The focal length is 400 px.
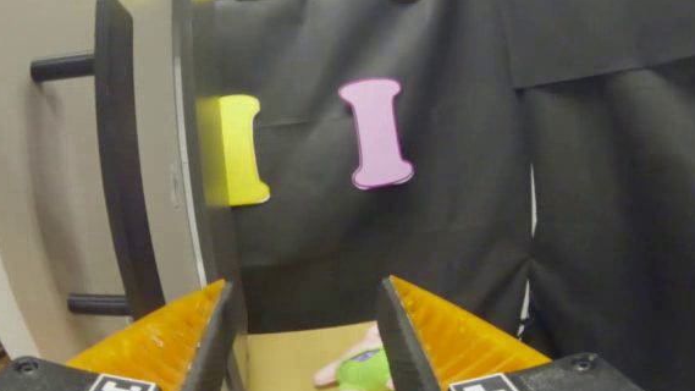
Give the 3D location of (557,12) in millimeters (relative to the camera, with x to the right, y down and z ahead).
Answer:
(572, -505, 821)

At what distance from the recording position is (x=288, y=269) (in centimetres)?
107.4

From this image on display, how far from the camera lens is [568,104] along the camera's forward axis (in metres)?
0.89

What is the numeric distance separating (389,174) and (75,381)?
3.303ft

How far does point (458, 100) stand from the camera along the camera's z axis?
105.8 centimetres

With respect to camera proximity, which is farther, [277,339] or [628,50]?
[277,339]

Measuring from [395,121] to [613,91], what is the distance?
58.7 centimetres

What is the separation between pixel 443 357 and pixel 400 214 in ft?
3.30

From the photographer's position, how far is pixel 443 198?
43.67 inches

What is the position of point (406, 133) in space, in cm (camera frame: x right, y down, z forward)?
(16.3, -18.7, 105.5)

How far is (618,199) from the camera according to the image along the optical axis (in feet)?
2.66

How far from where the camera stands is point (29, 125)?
114 mm

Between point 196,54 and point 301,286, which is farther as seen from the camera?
point 301,286

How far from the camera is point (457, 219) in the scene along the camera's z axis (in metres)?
1.12

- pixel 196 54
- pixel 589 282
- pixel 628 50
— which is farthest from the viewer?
pixel 589 282

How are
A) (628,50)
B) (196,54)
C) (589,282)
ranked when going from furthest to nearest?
(589,282)
(628,50)
(196,54)

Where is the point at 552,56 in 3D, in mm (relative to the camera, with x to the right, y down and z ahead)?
(563, -389, 890)

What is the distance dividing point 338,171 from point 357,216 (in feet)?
0.50

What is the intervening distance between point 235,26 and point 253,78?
0.588ft

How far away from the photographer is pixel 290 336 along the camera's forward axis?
3.424 feet

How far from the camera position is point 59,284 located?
4.97 inches

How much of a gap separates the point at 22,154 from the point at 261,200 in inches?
36.41

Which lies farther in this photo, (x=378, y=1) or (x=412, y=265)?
(x=412, y=265)
